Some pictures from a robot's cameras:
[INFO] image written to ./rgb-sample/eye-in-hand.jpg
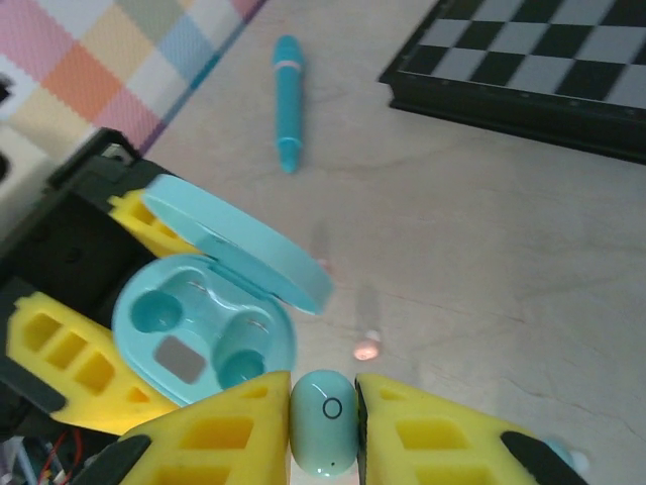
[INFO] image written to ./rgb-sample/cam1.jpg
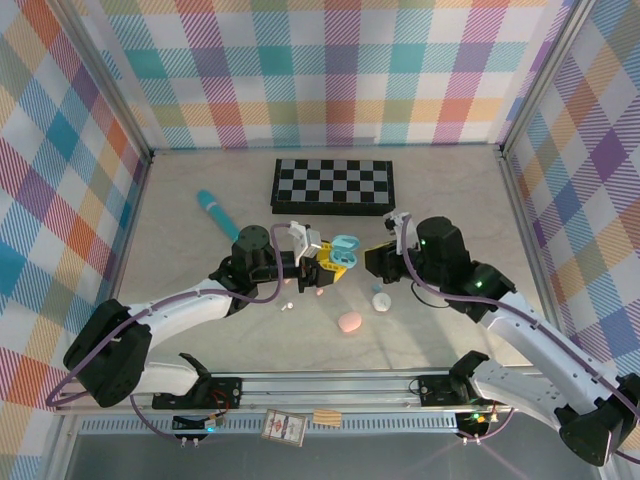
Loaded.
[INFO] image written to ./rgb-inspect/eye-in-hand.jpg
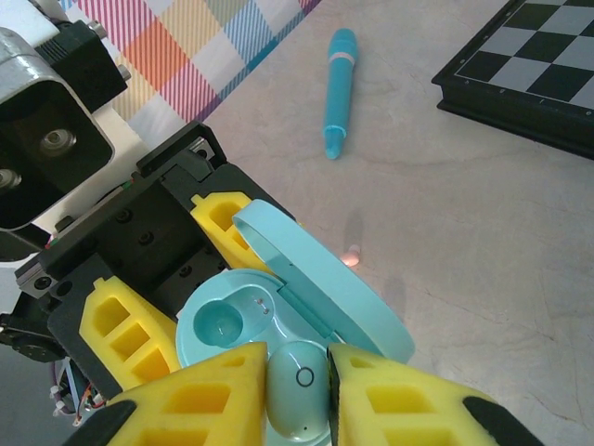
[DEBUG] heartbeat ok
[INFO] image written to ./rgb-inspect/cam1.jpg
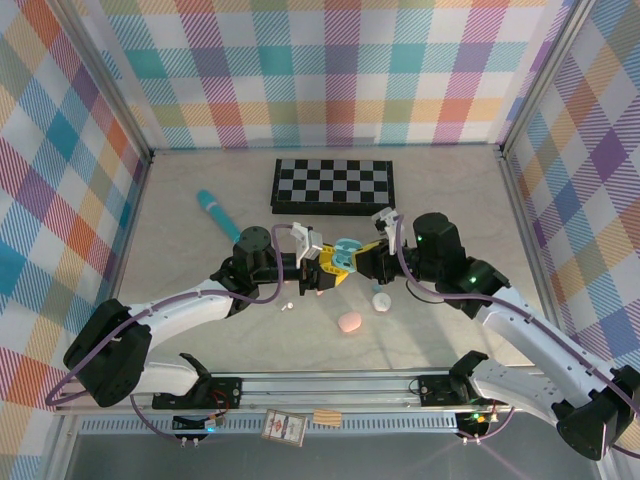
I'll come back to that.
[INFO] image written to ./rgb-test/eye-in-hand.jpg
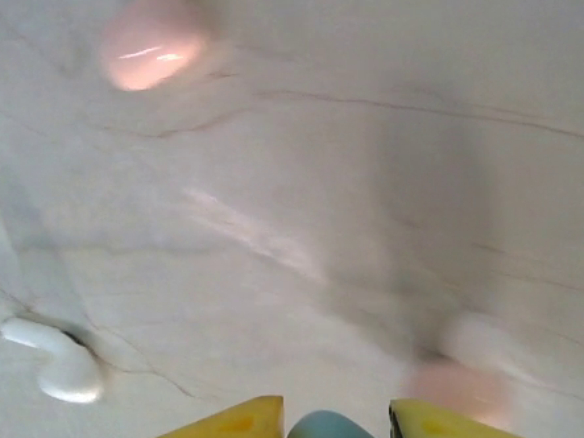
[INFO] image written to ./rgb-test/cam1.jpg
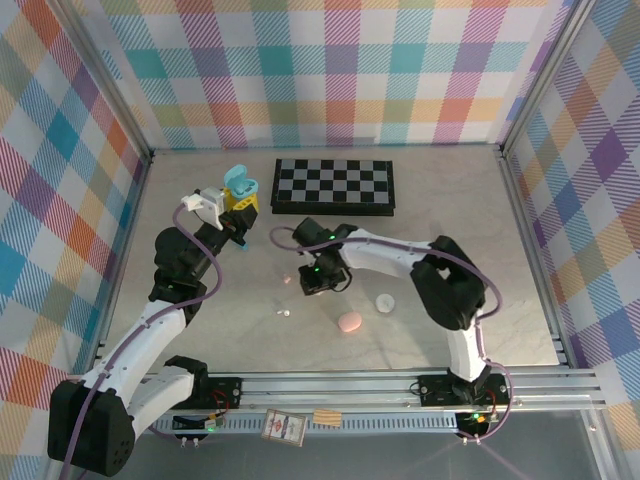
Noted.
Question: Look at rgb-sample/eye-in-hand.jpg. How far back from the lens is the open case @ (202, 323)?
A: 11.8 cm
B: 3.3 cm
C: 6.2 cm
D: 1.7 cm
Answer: A

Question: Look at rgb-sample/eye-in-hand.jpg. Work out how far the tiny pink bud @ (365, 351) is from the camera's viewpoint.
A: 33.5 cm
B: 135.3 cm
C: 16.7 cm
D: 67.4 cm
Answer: A

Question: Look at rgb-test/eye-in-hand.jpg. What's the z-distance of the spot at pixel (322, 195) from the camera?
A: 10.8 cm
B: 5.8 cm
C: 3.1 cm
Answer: A

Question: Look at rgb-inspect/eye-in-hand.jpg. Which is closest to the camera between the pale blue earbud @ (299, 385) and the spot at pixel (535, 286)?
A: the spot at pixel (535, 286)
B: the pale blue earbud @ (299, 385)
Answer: B

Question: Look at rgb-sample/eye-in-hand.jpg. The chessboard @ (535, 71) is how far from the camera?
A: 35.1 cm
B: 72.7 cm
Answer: A

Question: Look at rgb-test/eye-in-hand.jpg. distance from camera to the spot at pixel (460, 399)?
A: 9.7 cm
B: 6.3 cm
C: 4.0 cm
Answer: A

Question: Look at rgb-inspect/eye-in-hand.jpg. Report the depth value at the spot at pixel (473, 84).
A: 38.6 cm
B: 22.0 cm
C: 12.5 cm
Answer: A

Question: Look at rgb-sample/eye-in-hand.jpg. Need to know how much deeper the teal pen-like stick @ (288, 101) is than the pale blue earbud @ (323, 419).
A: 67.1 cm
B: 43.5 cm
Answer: B

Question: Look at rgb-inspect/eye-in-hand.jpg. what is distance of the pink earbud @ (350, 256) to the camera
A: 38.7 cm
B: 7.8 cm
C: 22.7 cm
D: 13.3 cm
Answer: A

